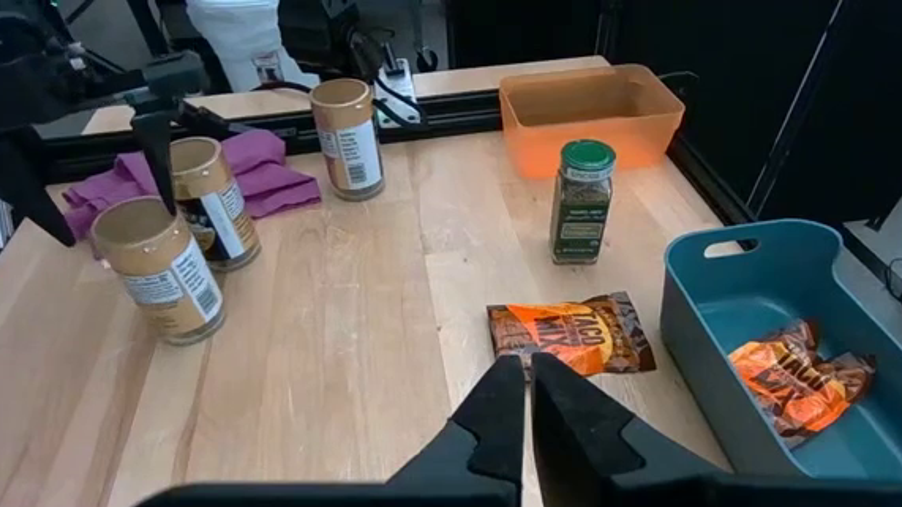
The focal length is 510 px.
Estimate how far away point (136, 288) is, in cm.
37.0
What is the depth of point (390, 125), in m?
0.627
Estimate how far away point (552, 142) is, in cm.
53.8
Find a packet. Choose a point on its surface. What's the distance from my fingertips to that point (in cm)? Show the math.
Where the fingertips would meet: pixel (523, 373), depth ≈ 10.9 cm
Packet: pixel (795, 379), depth ≈ 36.5 cm
Forward = object depth − fingertip depth = 36.5 − 10.9 = 25.6 cm
Right of the fingertips ≈ 22.2 cm
Down from the fingertips ≈ 4.9 cm
Straight-line distance = √(forward² + right² + down²) = √(25.6² + 22.2² + 4.9²) = 34.2 cm
